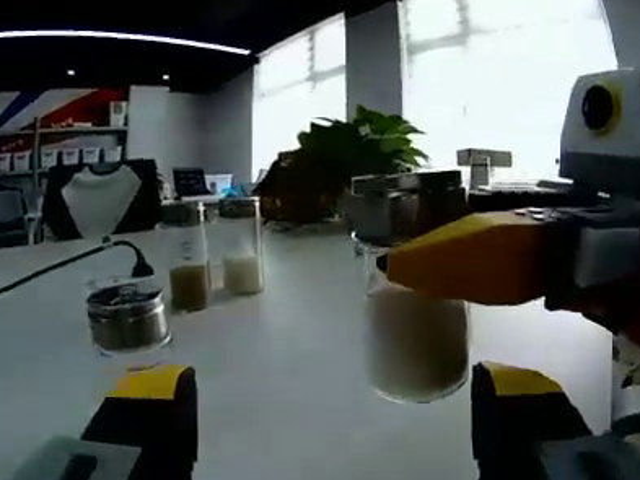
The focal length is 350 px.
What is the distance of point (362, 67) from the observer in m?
2.789

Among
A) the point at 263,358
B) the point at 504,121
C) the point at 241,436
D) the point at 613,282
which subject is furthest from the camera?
the point at 504,121

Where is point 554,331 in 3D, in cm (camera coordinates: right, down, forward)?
(22.4, 9.2, 26.7)

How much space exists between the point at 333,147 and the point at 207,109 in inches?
193.97

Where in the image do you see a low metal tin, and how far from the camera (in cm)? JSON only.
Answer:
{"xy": [129, 316], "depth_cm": 14.0}

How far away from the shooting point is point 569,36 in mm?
1487

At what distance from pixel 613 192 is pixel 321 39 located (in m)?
3.707

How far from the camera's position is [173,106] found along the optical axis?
4727 mm

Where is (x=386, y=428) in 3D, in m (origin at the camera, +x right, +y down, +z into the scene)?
(0.037, 0.111, 0.176)

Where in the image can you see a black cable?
(0,287)

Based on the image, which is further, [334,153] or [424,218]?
[334,153]

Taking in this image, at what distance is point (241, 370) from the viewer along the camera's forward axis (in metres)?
0.248

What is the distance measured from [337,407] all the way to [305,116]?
3591mm

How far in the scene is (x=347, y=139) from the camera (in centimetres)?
94.6

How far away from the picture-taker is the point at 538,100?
5.827 feet

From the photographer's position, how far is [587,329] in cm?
25.2

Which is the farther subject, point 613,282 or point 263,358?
point 263,358

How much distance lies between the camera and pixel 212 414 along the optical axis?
19.1 cm

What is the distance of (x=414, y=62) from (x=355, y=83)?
2.011 ft

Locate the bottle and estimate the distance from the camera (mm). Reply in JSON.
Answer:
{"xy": [416, 336], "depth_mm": 112}
